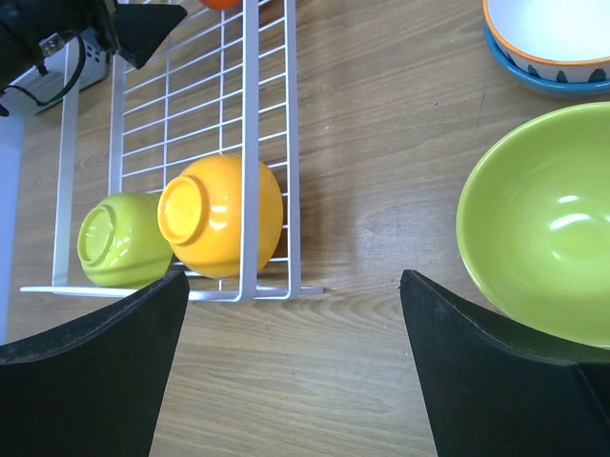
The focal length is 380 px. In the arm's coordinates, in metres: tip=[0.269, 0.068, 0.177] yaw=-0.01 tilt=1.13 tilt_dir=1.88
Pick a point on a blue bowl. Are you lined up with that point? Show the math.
Blue bowl: at (554, 89)
Spot straight below the gripper: (419, 284)
Error right in the image ≈ 0.097 m
Error up in the image ≈ 0.107 m
Image right, in the arm's axes = (cos(yaw), sin(yaw)) = (cos(-0.01), sin(-0.01)) = (1.000, -0.010)
Image up, in the arm's axes = (-sin(yaw), cos(yaw)) = (0.010, 1.000)
Move = error right * image right + error up * image up = 0.097 * (1.000, -0.010) + 0.107 * (0.010, 1.000) = (0.098, 0.106) m
Target = tip + move = (0.269, 0.068) + (0.098, 0.106) = (0.367, 0.174) m
Distance to move = sqrt(0.098^2 + 0.106^2) = 0.144 m
Lined up (within 0.02 m)? 0.144 >= 0.02, so no
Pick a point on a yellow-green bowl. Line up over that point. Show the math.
Yellow-green bowl: at (532, 224)
Spot straight below the gripper: (419, 284)
Error right in the image ≈ 0.079 m
Error up in the image ≈ 0.031 m
Image right, in the arm's axes = (cos(yaw), sin(yaw)) = (cos(-0.01), sin(-0.01)) = (1.000, -0.010)
Image up, in the arm's axes = (-sin(yaw), cos(yaw)) = (0.010, 1.000)
Move = error right * image right + error up * image up = 0.079 * (1.000, -0.010) + 0.031 * (0.010, 1.000) = (0.079, 0.030) m
Target = tip + move = (0.269, 0.068) + (0.079, 0.030) = (0.348, 0.098) m
Distance to move = sqrt(0.079^2 + 0.030^2) = 0.085 m
Already lined up (within 0.02 m)? 0.085 >= 0.02, so no
